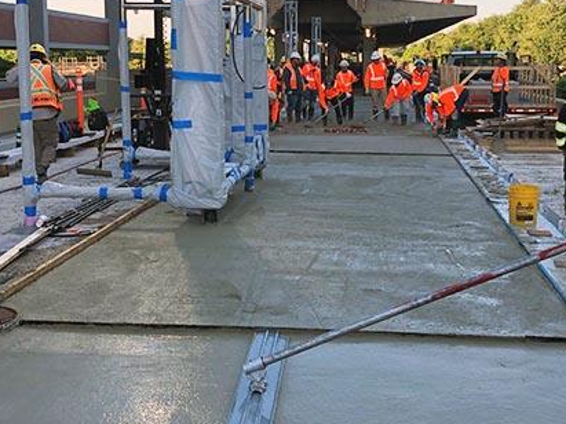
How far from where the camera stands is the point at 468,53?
2358cm

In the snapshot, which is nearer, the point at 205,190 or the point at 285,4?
the point at 205,190

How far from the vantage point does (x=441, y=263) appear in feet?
20.4

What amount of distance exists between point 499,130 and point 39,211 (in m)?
11.2

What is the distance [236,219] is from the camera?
7954 millimetres

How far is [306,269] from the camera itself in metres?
6.10

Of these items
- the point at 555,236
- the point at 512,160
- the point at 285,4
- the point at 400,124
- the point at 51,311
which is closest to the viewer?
the point at 51,311

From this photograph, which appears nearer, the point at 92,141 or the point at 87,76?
the point at 92,141

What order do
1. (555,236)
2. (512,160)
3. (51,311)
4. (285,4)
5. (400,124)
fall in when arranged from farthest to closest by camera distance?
1. (285,4)
2. (400,124)
3. (512,160)
4. (555,236)
5. (51,311)

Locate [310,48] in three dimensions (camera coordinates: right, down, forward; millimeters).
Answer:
(998, -5922, 26944)

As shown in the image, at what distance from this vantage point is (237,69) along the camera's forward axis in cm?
916

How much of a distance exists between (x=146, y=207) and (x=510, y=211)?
3.97m

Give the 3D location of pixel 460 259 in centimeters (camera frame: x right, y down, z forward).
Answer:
(151, 40, 635)

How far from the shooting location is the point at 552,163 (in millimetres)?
13667

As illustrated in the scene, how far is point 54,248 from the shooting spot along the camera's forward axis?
6.87 meters

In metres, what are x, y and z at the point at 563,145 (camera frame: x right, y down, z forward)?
(3.18, -0.75, 8.32)

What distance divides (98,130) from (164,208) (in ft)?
22.9

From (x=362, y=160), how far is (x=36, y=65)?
18.3 feet

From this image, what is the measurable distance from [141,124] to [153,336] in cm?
712

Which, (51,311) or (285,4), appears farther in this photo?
(285,4)

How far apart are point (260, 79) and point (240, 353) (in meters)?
5.92

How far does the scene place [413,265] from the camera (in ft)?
20.4

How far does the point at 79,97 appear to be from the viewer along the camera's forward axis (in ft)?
56.1
